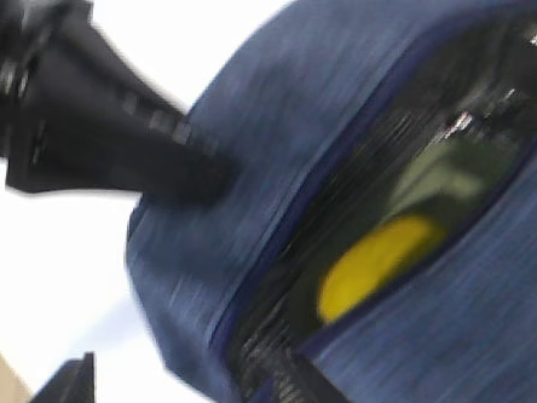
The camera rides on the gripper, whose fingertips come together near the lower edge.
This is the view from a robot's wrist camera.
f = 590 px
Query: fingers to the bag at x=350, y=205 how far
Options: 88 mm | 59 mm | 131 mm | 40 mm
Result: 131 mm
